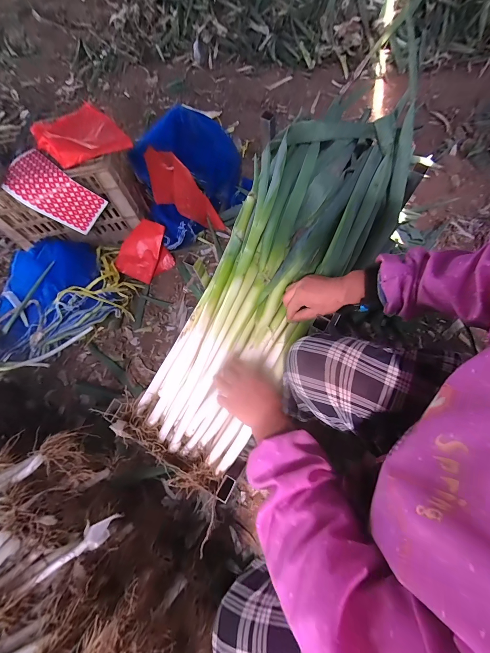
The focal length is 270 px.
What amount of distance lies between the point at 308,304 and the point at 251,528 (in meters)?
0.645

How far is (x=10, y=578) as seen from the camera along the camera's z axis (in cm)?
49.6

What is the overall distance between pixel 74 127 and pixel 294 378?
1.091 meters

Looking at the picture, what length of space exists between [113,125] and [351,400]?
110.5cm

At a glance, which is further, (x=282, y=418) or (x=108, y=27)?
(x=108, y=27)

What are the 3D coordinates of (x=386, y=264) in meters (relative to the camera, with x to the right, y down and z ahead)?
(0.213, -0.092, 0.401)

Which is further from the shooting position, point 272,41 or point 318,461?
point 272,41

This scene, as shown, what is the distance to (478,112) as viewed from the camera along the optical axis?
123.9 cm

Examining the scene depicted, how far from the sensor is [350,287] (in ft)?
1.462

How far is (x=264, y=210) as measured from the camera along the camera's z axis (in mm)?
539

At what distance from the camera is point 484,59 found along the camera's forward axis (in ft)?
4.438

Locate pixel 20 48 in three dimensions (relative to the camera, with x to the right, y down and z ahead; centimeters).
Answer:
(-146.2, -181.5, 179.1)

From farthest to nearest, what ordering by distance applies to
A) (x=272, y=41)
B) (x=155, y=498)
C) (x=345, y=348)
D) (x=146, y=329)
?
1. (x=272, y=41)
2. (x=146, y=329)
3. (x=155, y=498)
4. (x=345, y=348)

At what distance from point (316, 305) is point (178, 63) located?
6.506 feet

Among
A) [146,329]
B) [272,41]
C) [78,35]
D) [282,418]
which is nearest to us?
[282,418]

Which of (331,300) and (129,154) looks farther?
(129,154)

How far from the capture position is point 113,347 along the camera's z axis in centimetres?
93.9

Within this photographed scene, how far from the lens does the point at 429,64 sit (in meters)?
1.383

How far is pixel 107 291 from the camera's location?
3.106ft

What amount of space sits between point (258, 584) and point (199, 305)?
48.2 centimetres

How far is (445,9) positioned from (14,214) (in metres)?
2.245

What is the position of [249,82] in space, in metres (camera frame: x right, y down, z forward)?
(0.031, -1.344, 1.487)

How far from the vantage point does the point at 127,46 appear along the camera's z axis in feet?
5.385
